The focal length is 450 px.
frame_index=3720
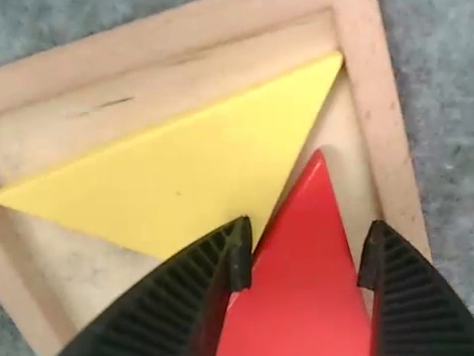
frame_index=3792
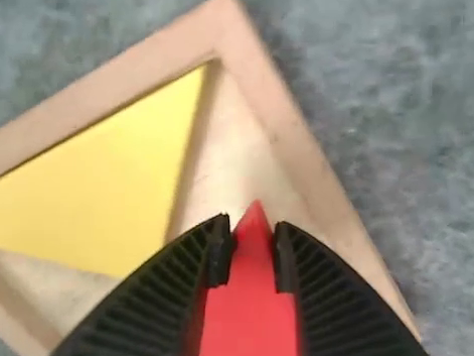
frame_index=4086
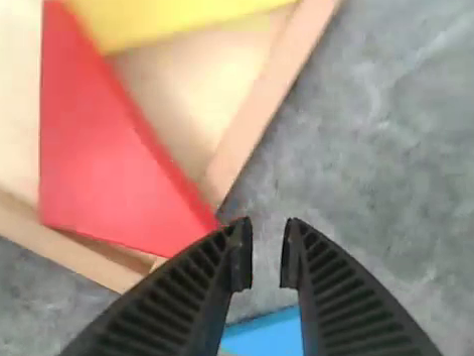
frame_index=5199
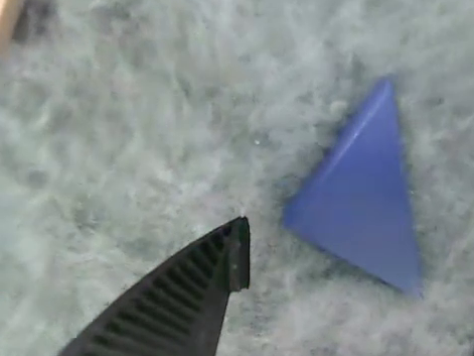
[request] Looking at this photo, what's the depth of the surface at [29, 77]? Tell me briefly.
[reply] It's roughly 11.6 centimeters from the lens.
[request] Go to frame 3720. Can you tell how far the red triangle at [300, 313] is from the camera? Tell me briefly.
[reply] The camera is 13.3 centimeters from the red triangle at [300, 313].
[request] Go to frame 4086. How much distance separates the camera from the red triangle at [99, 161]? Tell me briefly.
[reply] 14.1 centimeters from the camera.
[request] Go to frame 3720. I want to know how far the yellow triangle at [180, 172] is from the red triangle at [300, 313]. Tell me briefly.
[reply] Straight line: 5.4 centimeters.
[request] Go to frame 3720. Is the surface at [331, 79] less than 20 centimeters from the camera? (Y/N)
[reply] Y
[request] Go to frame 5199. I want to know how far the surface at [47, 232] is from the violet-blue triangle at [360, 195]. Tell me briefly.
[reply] Roughly 8.8 centimeters.
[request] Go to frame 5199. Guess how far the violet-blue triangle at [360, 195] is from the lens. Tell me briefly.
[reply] Estimated at 11.7 centimeters.
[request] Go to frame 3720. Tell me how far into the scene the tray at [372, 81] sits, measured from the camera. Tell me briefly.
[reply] I'd estimate 10.4 centimeters.
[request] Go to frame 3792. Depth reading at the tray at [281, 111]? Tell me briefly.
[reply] It's about 11.9 centimeters away.
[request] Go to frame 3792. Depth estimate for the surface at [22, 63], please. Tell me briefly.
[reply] It's about 12.3 centimeters away.
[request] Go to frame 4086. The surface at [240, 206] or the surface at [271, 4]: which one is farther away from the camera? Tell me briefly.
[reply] The surface at [240, 206].
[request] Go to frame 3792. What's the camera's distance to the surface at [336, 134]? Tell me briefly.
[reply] Roughly 12.3 centimeters from the viewpoint.
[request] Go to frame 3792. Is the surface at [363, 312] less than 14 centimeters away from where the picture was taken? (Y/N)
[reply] Y
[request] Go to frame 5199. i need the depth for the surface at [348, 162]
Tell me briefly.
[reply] Estimated at 11.3 centimeters.
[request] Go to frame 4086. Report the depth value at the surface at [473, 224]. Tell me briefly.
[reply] Looks like 15.3 centimeters.
